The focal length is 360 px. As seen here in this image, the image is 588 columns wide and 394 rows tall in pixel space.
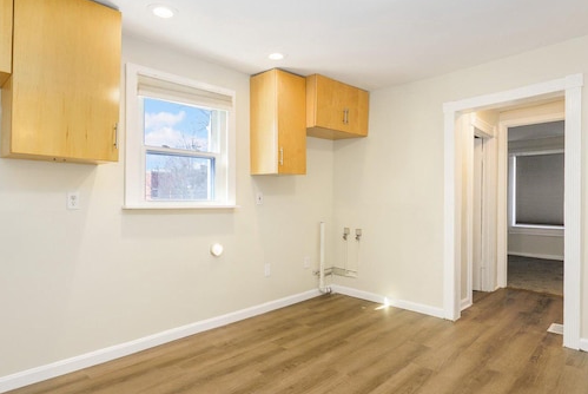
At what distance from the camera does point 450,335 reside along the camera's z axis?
3.24 meters

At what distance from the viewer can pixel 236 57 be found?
3141 mm

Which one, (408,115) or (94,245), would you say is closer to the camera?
(94,245)

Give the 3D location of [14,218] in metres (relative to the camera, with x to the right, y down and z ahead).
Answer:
(-1.75, 0.14, 2.09)

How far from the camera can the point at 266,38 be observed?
9.17 feet

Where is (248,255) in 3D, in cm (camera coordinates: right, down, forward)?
(-47, 59, 355)

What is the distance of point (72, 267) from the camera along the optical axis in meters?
2.33

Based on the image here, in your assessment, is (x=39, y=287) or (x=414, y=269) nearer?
(x=39, y=287)

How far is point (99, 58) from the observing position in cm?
222

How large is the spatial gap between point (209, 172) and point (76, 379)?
6.29ft

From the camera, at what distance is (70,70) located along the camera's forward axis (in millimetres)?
2084

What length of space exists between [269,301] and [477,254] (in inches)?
113

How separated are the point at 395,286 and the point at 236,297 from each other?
5.92 ft

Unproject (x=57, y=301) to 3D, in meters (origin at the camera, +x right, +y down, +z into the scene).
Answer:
(-1.60, 0.70, 2.25)

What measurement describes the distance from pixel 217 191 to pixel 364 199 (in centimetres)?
184

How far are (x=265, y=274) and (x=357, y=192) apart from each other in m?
1.51

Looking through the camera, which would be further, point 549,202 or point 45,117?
point 549,202

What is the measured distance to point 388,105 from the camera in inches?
164

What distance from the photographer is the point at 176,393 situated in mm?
2099

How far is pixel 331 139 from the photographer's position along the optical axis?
179 inches

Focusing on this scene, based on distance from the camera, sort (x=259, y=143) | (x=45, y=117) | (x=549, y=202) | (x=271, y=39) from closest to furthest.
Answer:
(x=45, y=117), (x=271, y=39), (x=259, y=143), (x=549, y=202)

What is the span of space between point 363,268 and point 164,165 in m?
2.61

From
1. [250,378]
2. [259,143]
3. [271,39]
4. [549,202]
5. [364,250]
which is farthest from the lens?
[549,202]
